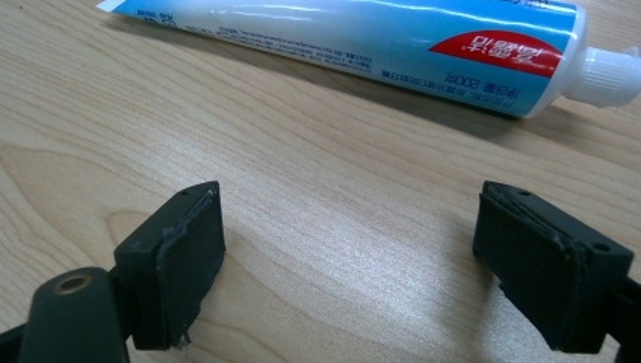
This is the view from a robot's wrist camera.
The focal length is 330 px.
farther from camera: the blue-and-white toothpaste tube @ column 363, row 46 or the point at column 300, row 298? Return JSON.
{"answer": "blue-and-white toothpaste tube @ column 363, row 46"}
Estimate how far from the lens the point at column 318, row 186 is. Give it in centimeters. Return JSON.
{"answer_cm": 11.5}
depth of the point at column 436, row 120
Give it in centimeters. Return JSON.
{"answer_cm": 12.8}
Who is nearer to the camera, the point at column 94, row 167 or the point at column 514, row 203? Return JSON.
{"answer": "point at column 514, row 203"}
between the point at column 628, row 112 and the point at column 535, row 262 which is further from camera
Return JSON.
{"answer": "point at column 628, row 112"}
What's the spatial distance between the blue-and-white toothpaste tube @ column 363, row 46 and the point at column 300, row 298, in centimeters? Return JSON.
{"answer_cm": 8.9}
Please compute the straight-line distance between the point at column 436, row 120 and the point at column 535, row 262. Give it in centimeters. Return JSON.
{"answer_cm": 7.3}
